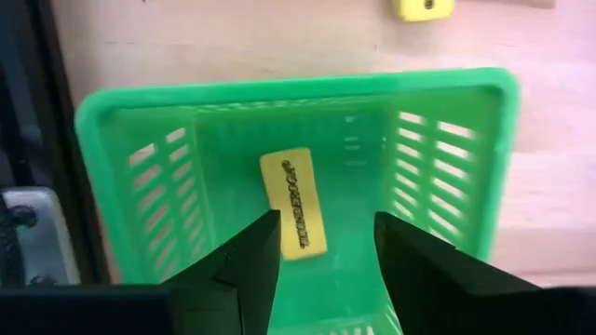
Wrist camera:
For my depth test, please say which of the green basket near (438,186) and the spot at (498,189) is the farther object. the green basket near (438,186)
the camera and the spot at (66,163) more than 0.3m apart? True or false? false
How far back from the lens is the spot at (303,92)? [metres] 0.072m
Which object lies further away from the lens, the spot at (526,275) or the spot at (453,272)? the spot at (526,275)
Find the difference in distance from the camera, the spot at (85,248) versus the spot at (118,143). [metres] 0.045m
Could you work out the distance between the green basket near (438,186) and the spot at (453,272)? [metres] 0.056m
